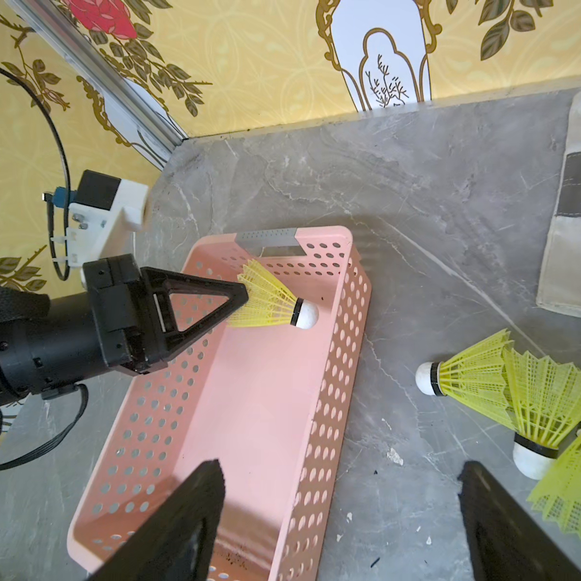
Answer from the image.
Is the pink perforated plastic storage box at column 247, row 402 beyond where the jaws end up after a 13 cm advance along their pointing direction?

yes

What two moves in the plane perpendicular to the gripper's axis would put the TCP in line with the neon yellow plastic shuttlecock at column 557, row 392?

Move the gripper 14.8 cm right and 6.5 cm down.

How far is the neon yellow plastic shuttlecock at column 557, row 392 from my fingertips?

About 19.4 cm straight-line.

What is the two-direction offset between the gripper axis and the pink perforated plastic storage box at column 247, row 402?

It's 9.7 cm left and 17.4 cm down.

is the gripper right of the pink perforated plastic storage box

yes

